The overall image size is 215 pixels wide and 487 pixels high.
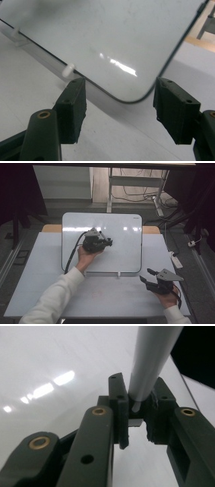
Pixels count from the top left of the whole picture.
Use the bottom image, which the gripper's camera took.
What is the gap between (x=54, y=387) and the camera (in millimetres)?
356

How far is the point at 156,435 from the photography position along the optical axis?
90mm

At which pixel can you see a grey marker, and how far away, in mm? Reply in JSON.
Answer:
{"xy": [156, 354], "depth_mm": 59}

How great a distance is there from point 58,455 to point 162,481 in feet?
0.699

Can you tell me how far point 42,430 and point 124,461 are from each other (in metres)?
0.141

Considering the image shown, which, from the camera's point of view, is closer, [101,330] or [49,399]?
[49,399]

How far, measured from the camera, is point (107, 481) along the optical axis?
0.048m

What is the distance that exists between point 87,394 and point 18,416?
5.10 inches

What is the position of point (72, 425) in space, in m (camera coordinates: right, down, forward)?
(-0.060, 0.032, 0.295)

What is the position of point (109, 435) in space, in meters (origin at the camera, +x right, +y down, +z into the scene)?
(0.001, 0.011, 0.065)

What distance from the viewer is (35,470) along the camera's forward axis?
0.174ft

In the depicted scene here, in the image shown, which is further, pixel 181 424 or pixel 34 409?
pixel 34 409

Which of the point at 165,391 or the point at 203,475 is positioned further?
the point at 165,391

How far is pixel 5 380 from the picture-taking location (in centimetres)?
35.4

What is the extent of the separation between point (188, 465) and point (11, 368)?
40.7 cm

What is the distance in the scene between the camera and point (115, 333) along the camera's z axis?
505 millimetres

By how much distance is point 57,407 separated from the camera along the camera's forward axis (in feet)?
1.049

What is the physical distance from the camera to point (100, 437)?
0.064 meters
